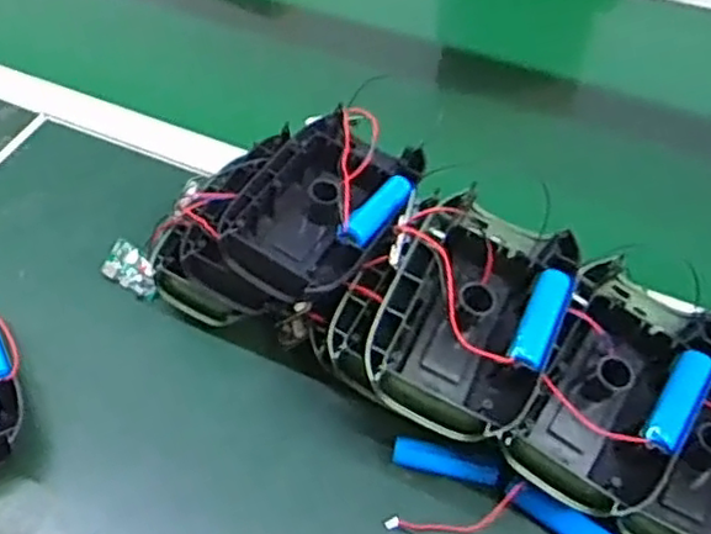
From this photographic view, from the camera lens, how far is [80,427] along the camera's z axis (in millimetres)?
536

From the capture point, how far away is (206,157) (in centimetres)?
69.6

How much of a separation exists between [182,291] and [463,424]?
232 mm

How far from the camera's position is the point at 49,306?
0.584 m

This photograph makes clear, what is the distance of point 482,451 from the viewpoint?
0.518m

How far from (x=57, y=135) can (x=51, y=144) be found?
0.042ft

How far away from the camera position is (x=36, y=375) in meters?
0.552

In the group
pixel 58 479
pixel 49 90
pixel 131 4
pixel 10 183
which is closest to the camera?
pixel 58 479

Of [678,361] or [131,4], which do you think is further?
[131,4]

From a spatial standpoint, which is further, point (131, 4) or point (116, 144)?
point (131, 4)

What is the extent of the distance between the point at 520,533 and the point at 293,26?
55.6 cm

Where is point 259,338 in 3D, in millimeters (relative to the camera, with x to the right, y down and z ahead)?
(-73, 54, 579)

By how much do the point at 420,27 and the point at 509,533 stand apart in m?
0.923

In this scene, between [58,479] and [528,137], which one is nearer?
[58,479]

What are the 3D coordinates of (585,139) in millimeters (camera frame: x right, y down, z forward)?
(235, -132, 877)

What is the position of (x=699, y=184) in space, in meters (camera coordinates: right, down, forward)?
(0.343, -0.082, 0.868)

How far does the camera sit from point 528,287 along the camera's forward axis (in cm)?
50.8

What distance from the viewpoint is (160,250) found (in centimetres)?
58.7

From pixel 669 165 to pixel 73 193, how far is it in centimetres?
60.1

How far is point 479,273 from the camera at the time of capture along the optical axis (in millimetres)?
521

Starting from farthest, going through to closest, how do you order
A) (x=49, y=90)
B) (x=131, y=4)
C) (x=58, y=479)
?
(x=131, y=4) > (x=49, y=90) > (x=58, y=479)

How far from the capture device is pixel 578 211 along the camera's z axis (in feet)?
3.064

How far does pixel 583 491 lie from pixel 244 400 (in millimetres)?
229
